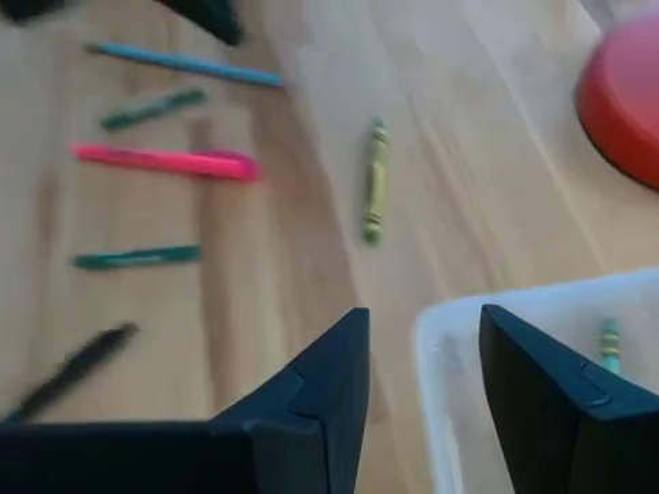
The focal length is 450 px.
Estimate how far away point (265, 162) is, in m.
0.29
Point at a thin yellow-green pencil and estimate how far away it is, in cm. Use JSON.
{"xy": [379, 139], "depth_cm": 29.3}
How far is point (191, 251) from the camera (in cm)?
26.6
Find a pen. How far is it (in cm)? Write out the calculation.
Position in the image: (177, 254)
Edges: (74, 263), (199, 252)
Size in pixels = √((199 − 74)² + (263 − 252)²) = 125 px
Physical size ≈ 7.8 cm
Distance from the camera = focal length × physical size ÷ size in pixels = 450 × 7.8 ÷ 125 = 28.1 cm
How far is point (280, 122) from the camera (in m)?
0.31
